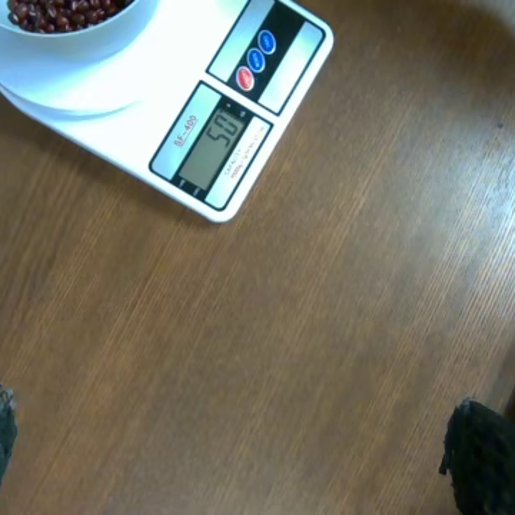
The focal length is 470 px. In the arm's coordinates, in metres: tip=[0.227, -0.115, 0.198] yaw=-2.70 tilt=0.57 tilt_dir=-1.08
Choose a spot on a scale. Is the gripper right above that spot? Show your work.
Scale: at (178, 108)
Going straight down, the gripper lands at: (246, 346)
Gap right in the image ≈ -0.044 m
Gap up in the image ≈ 0.150 m
Image right, in the arm's axes = (cos(yaw), sin(yaw)) = (cos(-2.70), sin(-2.70)) = (-0.904, -0.427)
Image up, in the arm's axes = (-sin(yaw), cos(yaw)) = (0.427, -0.904)
Move = gap right × image right + gap up × image up = -0.044 × (-0.904, -0.427) + 0.150 × (0.427, -0.904) = (0.104, -0.117) m
Target = tip + move = (0.227, -0.115) + (0.104, -0.117) = (0.331, -0.232) m
Distance to move = √(0.104² + (-0.117)²) = 0.157 m
Lined up (within 0.02 m)? 0.157 ≥ 0.02, so no
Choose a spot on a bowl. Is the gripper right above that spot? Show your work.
Bowl: at (92, 43)
Going straight down, the gripper lands at: (246, 346)
Gap right in the image ≈ -0.083 m
Gap up in the image ≈ 0.165 m
Image right, in the arm's axes = (cos(yaw), sin(yaw)) = (cos(-2.70), sin(-2.70)) = (-0.904, -0.427)
Image up, in the arm's axes = (-sin(yaw), cos(yaw)) = (0.427, -0.904)
Move = gap right × image right + gap up × image up = -0.083 × (-0.904, -0.427) + 0.165 × (0.427, -0.904) = (0.145, -0.114) m
Target = tip + move = (0.227, -0.115) + (0.145, -0.114) = (0.372, -0.229) m
Distance to move = √(0.145² + (-0.114)²) = 0.184 m
Lined up (within 0.02 m)? 0.184 ≥ 0.02, so no
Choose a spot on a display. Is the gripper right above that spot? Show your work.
Display: at (216, 142)
Going straight down, the gripper lands at: (246, 346)
Gap right in the image ≈ -0.019 m
Gap up in the image ≈ 0.130 m
Image right, in the arm's axes = (cos(yaw), sin(yaw)) = (cos(-2.70), sin(-2.70)) = (-0.904, -0.427)
Image up, in the arm's axes = (-sin(yaw), cos(yaw)) = (0.427, -0.904)
Move = gap right × image right + gap up × image up = -0.019 × (-0.904, -0.427) + 0.130 × (0.427, -0.904) = (0.073, -0.109) m
Target = tip + move = (0.227, -0.115) + (0.073, -0.109) = (0.300, -0.224) m
Distance to move = √(0.073² + (-0.109)²) = 0.131 m
Lined up (within 0.02 m)? 0.131 ≥ 0.02, so no
